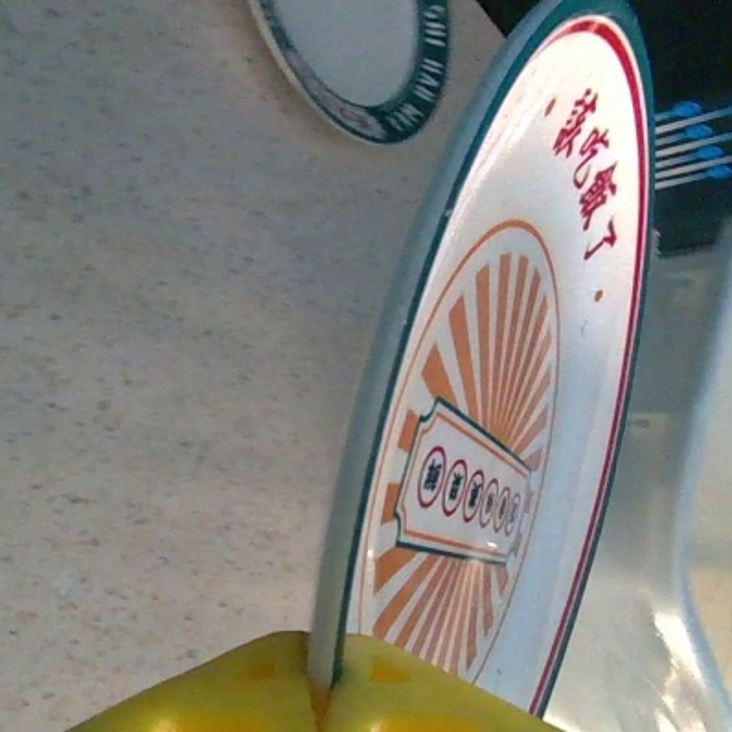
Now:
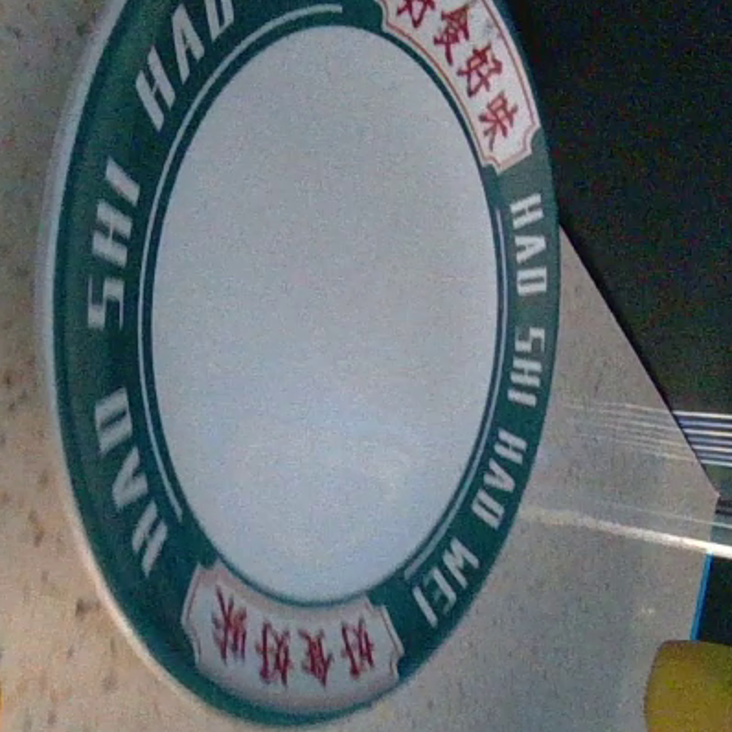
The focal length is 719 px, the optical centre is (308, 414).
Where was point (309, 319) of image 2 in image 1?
out of view
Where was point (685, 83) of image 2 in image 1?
out of view
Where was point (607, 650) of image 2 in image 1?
hidden
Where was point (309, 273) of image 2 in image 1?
out of view
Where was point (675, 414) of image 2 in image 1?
hidden
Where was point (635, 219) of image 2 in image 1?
out of view
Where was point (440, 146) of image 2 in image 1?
out of view
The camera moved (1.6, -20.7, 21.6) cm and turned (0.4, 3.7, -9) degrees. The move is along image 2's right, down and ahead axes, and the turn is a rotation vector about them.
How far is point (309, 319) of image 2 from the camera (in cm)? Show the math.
Same point in image 1: out of view, so can't triangulate
Depth by eye ≈ 16.1 cm
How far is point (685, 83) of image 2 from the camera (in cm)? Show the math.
Same point in image 1: out of view, so can't triangulate
Depth by eye ≈ 19.5 cm
